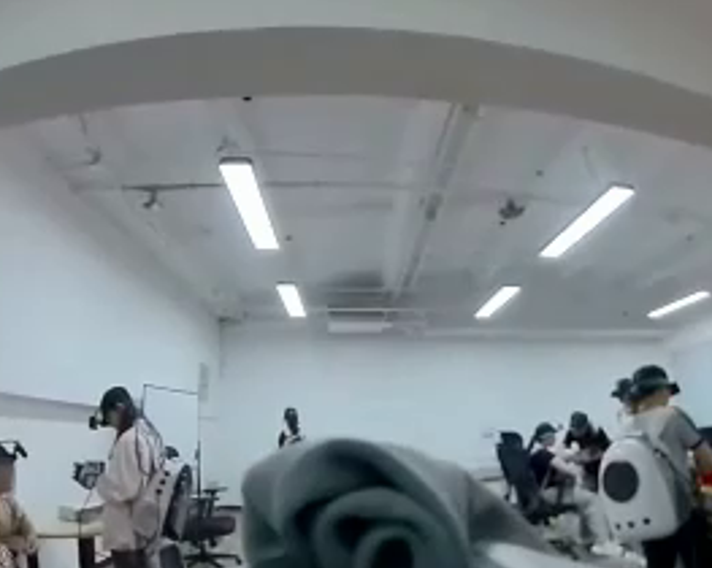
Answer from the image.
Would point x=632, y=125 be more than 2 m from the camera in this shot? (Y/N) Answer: N.
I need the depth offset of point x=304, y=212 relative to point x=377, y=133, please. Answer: About 1.05 m further away.
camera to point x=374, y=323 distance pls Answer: Roughly 5.40 m from the viewpoint.
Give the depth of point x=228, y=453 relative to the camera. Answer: About 5.08 m.
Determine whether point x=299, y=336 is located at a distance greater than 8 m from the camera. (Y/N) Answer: N.
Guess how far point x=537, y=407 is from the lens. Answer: It's roughly 5.14 m from the lens.
